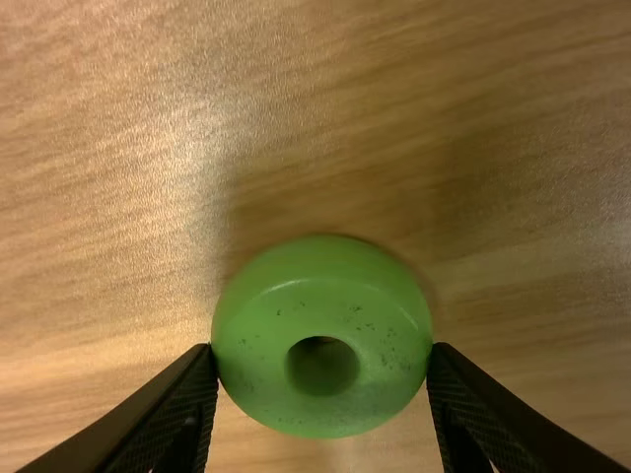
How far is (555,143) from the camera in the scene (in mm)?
85

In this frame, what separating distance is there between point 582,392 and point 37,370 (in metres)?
0.164

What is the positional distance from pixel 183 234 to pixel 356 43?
0.192 feet

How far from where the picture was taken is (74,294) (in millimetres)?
102

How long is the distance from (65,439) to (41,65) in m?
0.115

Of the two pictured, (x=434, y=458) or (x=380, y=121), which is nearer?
(x=380, y=121)

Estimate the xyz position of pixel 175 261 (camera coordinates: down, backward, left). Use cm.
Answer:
(0.7, -9.8, 3.7)

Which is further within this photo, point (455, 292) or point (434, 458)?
point (434, 458)

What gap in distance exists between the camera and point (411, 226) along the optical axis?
3.68 inches

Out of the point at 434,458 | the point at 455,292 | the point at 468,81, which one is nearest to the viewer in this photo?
the point at 468,81

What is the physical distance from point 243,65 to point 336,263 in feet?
0.147

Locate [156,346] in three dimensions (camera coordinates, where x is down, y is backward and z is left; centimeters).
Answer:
(3.2, -10.9, 4.6)

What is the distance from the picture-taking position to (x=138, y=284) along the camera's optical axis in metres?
0.101

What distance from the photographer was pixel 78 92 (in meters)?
0.081

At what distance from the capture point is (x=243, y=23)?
76 millimetres

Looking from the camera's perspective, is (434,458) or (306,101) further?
(434,458)

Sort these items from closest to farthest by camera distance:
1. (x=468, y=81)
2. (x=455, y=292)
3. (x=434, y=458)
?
1. (x=468, y=81)
2. (x=455, y=292)
3. (x=434, y=458)

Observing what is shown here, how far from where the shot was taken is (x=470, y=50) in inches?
3.05

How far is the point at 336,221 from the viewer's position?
93 millimetres

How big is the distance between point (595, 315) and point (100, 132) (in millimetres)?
134

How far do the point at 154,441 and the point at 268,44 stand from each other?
76mm

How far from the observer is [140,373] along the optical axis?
0.114 m

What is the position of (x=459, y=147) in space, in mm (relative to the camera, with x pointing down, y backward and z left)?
(-19, -85, -31)
